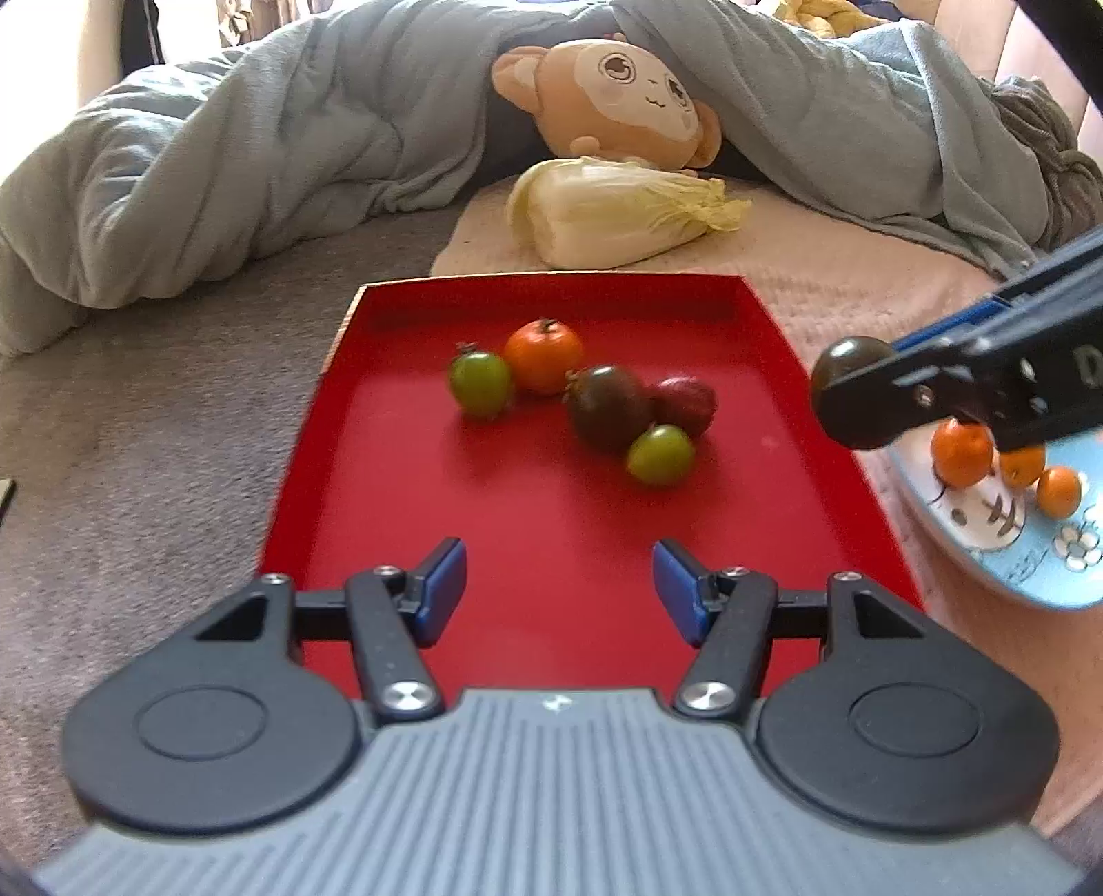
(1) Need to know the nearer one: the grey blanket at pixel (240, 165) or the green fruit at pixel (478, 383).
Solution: Should be the green fruit.
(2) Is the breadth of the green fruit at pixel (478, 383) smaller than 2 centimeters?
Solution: no
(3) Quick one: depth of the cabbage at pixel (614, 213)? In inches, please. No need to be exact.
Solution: 13 inches, roughly.
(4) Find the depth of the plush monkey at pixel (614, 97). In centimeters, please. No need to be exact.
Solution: Approximately 38 centimeters.
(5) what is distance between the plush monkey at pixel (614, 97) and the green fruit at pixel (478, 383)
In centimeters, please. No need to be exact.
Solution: 31 centimeters
